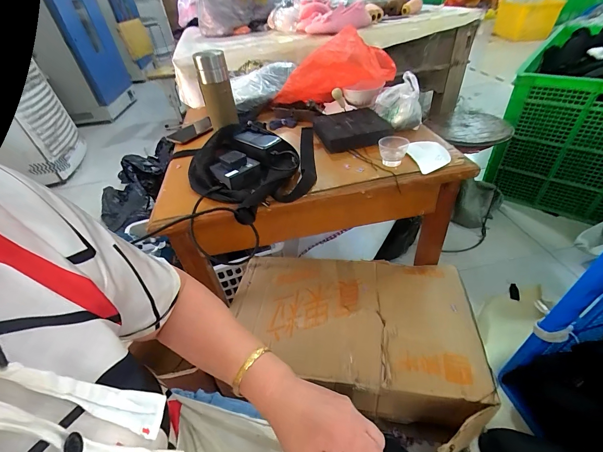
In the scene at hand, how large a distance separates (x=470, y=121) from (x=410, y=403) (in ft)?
2.983

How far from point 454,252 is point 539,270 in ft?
0.922

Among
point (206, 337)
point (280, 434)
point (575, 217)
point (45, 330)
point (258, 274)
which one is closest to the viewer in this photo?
point (45, 330)

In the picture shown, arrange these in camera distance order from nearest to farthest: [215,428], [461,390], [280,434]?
1. [280,434]
2. [215,428]
3. [461,390]

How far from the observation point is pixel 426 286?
68.9 cm

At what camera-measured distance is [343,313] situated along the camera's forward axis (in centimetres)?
65.3

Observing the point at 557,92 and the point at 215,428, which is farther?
the point at 557,92

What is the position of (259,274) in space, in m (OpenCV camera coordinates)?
(-0.112, 0.127, 0.771)

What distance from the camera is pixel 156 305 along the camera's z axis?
309mm

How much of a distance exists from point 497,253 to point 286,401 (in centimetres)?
113.3

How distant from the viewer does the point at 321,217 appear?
574mm

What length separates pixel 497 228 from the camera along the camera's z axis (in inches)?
47.05

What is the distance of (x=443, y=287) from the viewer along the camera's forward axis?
0.680 m

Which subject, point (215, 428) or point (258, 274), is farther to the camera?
point (258, 274)

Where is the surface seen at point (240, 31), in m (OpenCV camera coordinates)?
(-0.239, -0.765, 1.148)

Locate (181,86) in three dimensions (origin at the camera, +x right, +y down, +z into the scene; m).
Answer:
(-0.392, -0.459, 0.958)

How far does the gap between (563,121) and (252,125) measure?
117.2 cm

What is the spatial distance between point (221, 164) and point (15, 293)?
0.436m

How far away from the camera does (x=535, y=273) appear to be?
104.5 cm

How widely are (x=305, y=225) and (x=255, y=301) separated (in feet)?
0.829

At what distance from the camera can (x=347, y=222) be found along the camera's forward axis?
2.003ft

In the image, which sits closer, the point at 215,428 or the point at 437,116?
the point at 215,428

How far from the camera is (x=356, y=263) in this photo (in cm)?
76.4
